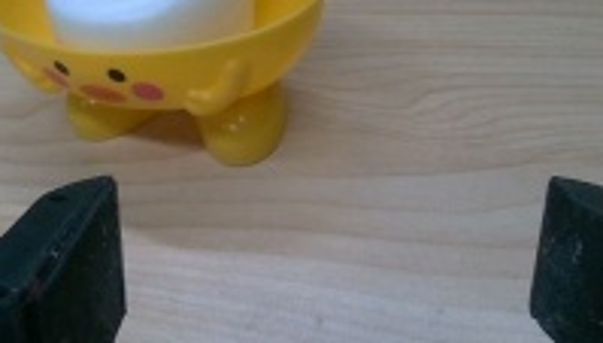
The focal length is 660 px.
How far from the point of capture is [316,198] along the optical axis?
21.5 centimetres

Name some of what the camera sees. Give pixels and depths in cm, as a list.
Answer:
- dish (171,77): 19.3 cm

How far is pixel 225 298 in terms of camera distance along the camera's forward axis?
0.640 feet

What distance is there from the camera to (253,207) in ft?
0.71

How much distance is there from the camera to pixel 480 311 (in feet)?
0.59

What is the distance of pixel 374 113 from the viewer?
0.774 ft

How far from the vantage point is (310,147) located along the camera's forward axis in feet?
0.76

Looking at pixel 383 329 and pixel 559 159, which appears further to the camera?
pixel 559 159

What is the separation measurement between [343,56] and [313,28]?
0.200ft

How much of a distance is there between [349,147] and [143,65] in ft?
0.25

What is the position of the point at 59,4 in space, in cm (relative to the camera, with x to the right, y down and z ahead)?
(-7.5, -5.1, 20.1)

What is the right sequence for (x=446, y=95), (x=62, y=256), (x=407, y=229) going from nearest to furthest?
(x=62, y=256), (x=407, y=229), (x=446, y=95)

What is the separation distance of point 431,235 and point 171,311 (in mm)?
81

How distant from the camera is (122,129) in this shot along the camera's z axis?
249 mm

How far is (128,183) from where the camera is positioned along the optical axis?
0.23m

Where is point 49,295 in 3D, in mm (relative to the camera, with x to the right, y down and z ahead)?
(-28, 14, 72)

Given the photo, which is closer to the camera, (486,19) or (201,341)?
(201,341)

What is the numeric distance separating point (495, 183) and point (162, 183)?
4.40 inches
